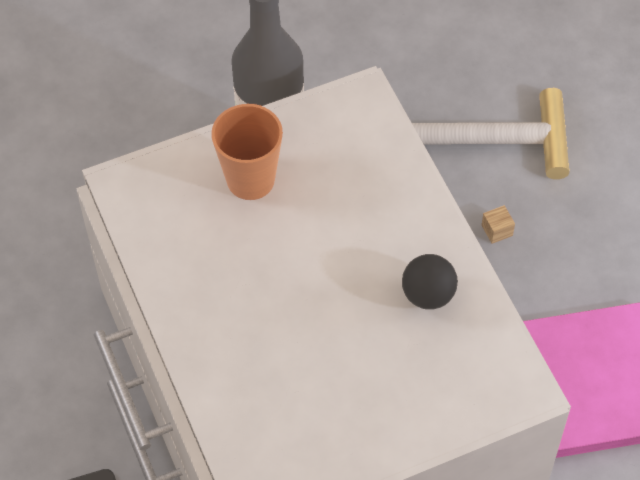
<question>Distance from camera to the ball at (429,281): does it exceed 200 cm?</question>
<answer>no</answer>
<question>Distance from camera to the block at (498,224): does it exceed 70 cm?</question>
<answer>yes</answer>
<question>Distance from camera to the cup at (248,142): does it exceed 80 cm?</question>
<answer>yes</answer>
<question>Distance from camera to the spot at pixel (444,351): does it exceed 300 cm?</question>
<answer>no</answer>
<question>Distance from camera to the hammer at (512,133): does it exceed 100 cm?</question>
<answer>yes</answer>
